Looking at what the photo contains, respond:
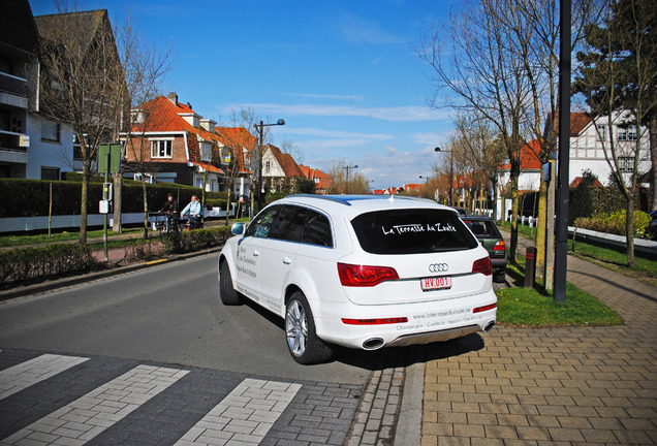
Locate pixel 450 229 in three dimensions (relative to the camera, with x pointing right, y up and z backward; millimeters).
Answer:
(1305, -72, -5105)

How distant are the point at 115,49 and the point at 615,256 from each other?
17937 millimetres

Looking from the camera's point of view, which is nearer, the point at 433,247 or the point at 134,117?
the point at 433,247

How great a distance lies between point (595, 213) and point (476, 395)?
26836 mm

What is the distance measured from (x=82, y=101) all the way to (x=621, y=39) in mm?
14491

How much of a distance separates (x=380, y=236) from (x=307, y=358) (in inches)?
59.1

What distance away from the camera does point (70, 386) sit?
4.45m

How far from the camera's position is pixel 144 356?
533cm

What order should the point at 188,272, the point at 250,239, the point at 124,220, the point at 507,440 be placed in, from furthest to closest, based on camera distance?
the point at 124,220 > the point at 188,272 > the point at 250,239 > the point at 507,440

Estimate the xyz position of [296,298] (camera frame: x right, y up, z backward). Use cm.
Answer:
(-34, -82, -518)

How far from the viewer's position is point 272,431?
143 inches

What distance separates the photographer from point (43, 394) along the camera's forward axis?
14.0 feet

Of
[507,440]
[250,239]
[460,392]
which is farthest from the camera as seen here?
[250,239]

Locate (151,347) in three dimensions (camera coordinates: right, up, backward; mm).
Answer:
(-2102, -1477, -5680)

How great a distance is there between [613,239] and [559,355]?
1498 centimetres

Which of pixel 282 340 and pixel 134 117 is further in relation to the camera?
pixel 134 117

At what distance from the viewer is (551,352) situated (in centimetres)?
541

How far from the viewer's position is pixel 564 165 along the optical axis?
24.0 ft

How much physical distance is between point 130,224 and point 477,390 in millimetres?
26036

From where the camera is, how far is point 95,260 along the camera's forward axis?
36.6 ft

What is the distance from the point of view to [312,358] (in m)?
4.97

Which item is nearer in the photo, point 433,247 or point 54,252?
point 433,247

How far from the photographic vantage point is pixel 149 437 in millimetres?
3512
